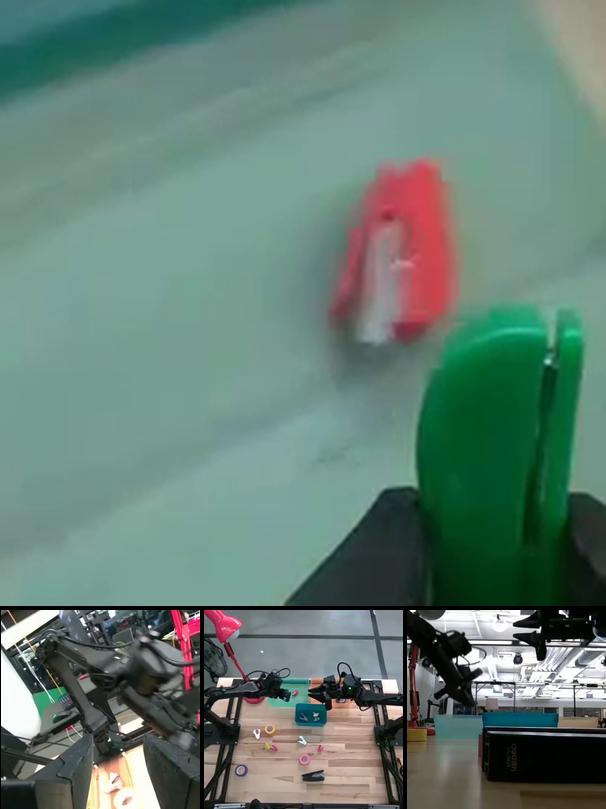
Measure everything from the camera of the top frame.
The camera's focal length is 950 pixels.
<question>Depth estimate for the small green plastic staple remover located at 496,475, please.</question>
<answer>About 9.2 centimeters.</answer>
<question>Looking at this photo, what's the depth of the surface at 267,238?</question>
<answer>About 22.5 centimeters.</answer>
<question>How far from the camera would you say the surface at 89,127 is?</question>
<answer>About 22.6 centimeters.</answer>
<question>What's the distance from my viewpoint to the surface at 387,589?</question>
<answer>About 7.8 centimeters.</answer>
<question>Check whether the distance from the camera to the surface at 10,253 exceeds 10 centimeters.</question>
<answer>Yes.</answer>
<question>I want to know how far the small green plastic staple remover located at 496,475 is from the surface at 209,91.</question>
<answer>About 16.3 centimeters.</answer>
